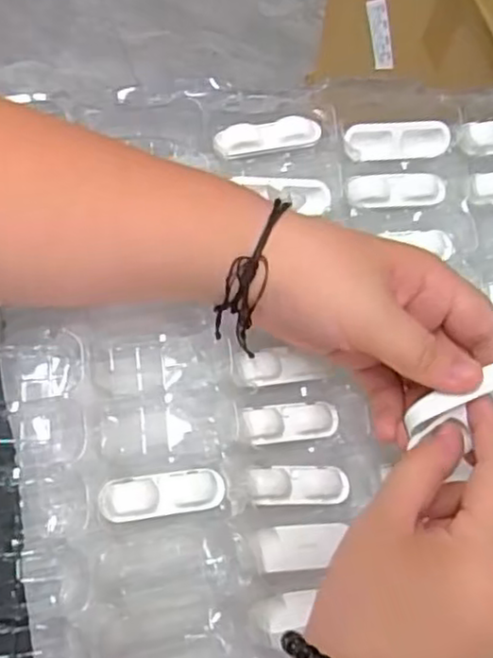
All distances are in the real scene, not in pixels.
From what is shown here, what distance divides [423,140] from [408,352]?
175mm

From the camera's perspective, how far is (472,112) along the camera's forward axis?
0.413 metres

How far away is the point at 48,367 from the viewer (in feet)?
1.138

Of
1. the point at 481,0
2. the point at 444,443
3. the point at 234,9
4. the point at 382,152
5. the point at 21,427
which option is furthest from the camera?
the point at 234,9

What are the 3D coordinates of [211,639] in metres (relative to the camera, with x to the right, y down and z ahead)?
(-0.017, 0.153, 0.333)

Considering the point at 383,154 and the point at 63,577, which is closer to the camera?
the point at 63,577

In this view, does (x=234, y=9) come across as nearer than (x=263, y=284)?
No

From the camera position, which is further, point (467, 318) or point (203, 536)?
point (203, 536)

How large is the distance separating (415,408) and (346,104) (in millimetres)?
194

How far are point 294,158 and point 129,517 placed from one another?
222 millimetres

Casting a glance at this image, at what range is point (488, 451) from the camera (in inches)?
10.68

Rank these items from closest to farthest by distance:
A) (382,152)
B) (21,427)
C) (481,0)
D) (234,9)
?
1. (21,427)
2. (382,152)
3. (481,0)
4. (234,9)

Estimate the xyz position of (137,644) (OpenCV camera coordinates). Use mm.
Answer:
(-53, 152, 326)

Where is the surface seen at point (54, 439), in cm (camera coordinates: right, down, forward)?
(-9.6, 5.5, 33.7)

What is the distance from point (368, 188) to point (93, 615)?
27.7cm

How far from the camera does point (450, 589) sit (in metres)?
0.239

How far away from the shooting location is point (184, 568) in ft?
1.116

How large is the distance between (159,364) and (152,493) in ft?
0.225

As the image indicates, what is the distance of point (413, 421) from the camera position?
0.998 ft

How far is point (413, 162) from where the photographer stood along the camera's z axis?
412 millimetres

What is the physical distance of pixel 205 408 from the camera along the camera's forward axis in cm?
36.4

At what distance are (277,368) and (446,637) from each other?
168mm

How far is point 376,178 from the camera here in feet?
1.343
